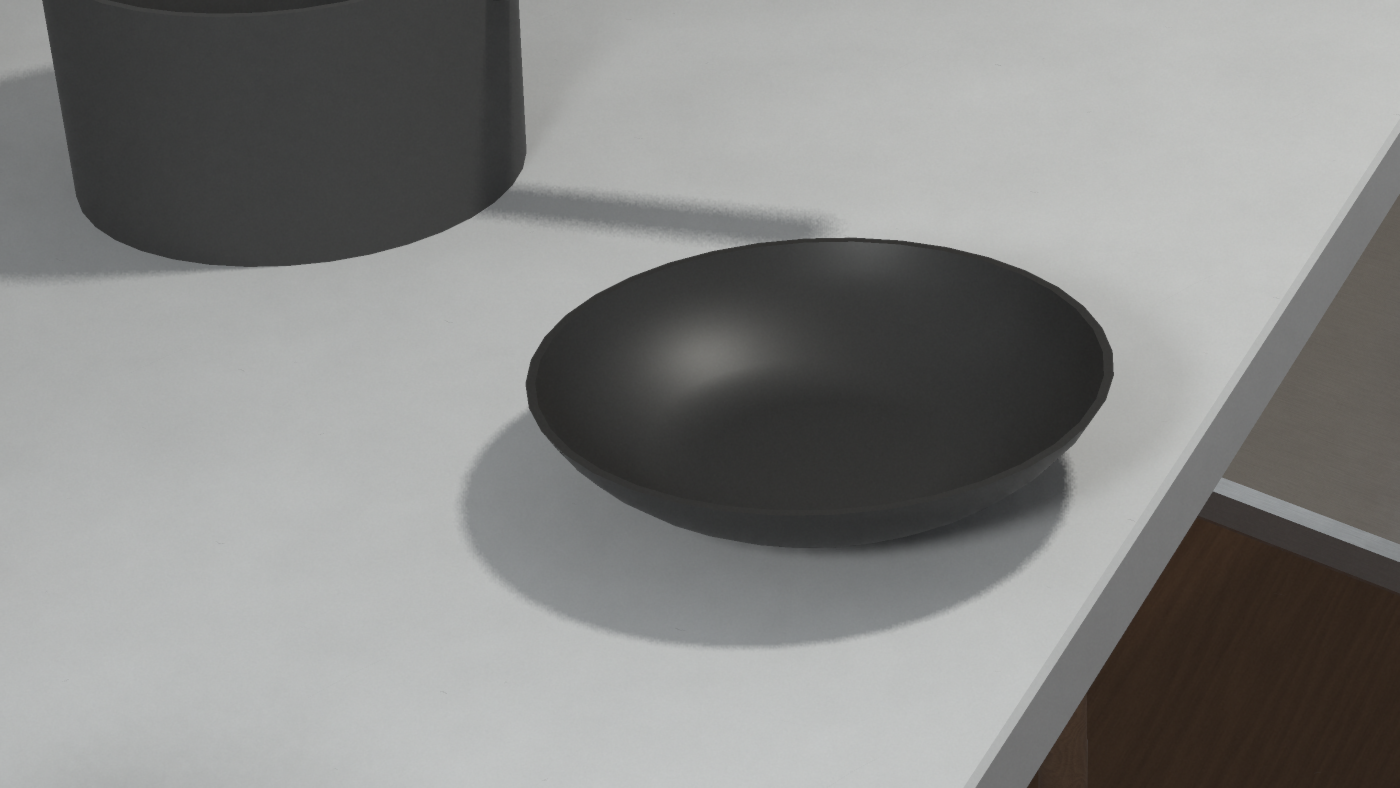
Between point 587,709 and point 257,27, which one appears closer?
point 587,709

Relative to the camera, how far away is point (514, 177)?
1401 millimetres

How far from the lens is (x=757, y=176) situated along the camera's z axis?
1395 millimetres

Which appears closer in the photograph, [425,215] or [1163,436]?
[1163,436]

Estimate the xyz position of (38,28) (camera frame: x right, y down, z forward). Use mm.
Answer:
(-264, -146, 1553)

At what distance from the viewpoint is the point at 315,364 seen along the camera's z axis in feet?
4.217

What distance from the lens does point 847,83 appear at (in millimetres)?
1463

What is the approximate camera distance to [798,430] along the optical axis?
1.220m

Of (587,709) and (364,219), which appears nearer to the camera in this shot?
(587,709)

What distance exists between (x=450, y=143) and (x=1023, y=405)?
25.6 cm

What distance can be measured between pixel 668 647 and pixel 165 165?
1.054ft

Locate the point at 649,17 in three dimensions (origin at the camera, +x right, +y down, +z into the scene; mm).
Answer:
(-20, -148, 1530)

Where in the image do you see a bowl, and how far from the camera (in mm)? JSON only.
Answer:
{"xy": [820, 388], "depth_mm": 1243}

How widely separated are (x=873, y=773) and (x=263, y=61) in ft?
1.269

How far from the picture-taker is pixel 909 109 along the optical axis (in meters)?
1.439

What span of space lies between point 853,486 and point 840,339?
82 millimetres

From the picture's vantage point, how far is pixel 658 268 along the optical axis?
4.111 ft

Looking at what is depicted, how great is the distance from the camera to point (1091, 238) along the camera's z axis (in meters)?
1.337
